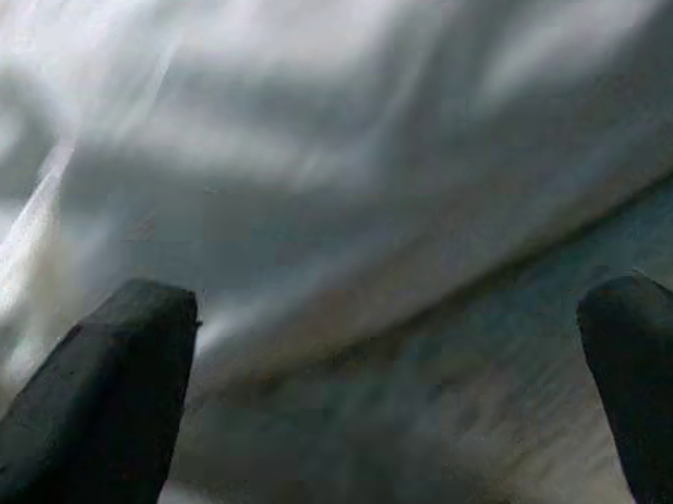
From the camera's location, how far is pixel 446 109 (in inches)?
6.34

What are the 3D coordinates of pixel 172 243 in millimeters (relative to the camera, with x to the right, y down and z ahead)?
(-39, -2, 145)

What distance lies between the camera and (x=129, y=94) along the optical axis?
0.143 meters

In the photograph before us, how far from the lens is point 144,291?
3.56 inches

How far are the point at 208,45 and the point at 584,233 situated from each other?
179 mm

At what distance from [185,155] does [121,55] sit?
0.106 feet

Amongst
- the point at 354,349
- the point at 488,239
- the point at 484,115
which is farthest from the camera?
the point at 354,349

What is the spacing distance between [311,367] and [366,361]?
0.022 meters

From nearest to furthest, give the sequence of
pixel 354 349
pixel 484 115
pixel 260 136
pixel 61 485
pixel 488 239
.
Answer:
1. pixel 61 485
2. pixel 260 136
3. pixel 484 115
4. pixel 488 239
5. pixel 354 349

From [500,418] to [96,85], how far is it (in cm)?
17.4

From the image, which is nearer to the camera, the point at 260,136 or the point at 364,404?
the point at 260,136

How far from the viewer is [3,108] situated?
0.533 feet

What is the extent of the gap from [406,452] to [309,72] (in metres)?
0.143

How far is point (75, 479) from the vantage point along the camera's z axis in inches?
2.43

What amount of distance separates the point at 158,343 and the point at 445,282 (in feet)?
0.483

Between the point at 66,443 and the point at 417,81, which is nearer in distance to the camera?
the point at 66,443

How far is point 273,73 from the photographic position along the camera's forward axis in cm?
14.6

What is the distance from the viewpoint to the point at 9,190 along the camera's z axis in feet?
0.553

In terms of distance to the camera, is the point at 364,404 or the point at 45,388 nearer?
the point at 45,388

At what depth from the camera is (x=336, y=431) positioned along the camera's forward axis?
0.232m

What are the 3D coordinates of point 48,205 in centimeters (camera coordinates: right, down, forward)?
(-6.7, -1.1, 14.3)

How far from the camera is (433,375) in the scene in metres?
0.232

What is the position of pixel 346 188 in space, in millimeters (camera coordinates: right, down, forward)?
(3, -16, 151)
